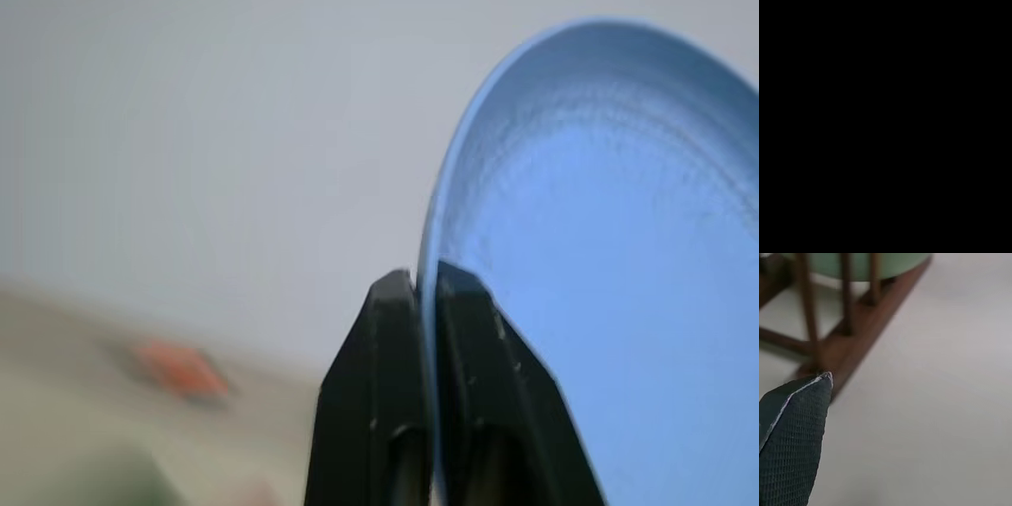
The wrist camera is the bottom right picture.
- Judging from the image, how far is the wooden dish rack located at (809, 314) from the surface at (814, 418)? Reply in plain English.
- Roughly 100 millimeters.
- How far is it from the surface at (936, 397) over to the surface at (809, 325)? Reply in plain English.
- My estimate is 91 millimeters.
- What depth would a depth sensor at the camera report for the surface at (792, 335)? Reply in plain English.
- Roughly 243 millimeters.
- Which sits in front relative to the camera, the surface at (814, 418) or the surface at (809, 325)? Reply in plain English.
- Closer: the surface at (814, 418)
